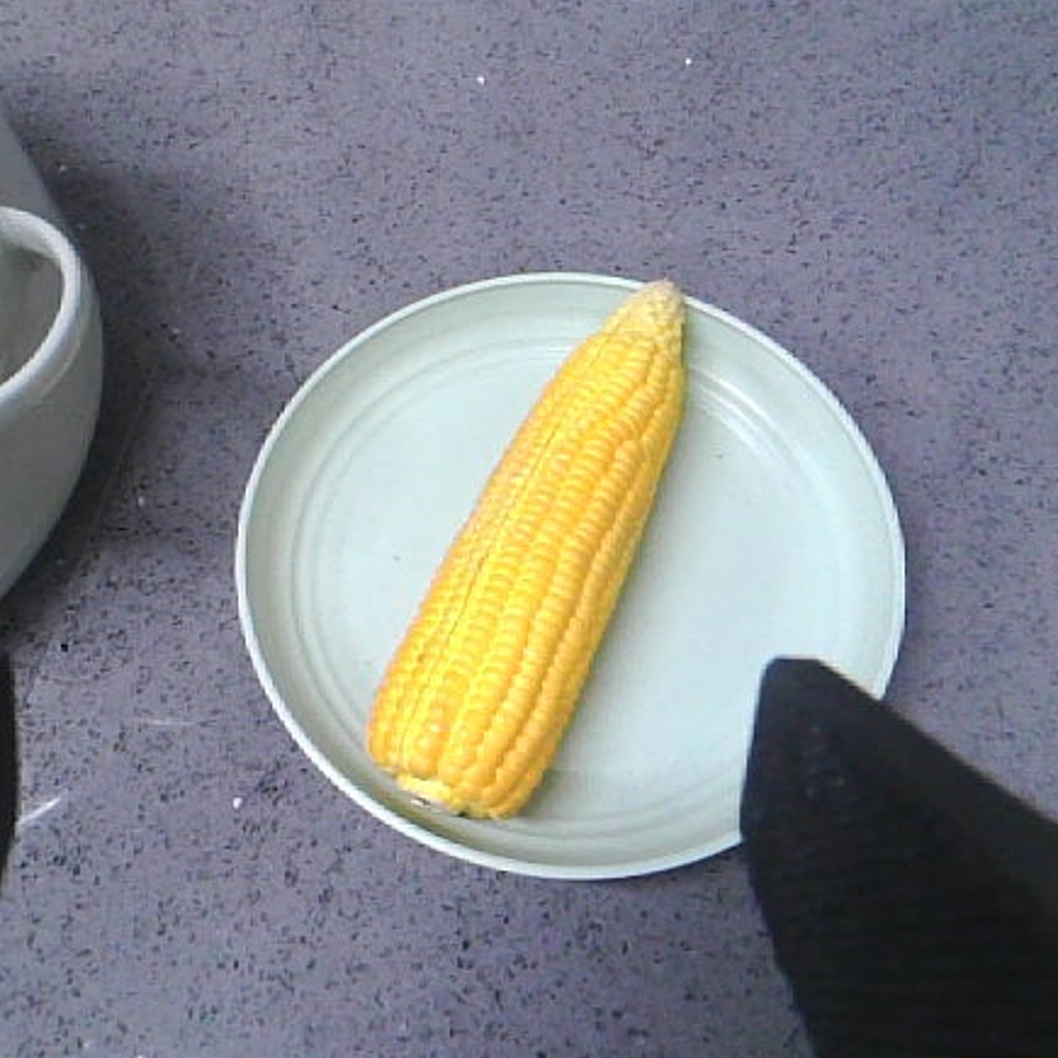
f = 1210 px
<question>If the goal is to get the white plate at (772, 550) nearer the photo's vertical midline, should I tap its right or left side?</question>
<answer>Right.</answer>
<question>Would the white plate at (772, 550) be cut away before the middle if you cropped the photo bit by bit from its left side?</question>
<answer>No.</answer>
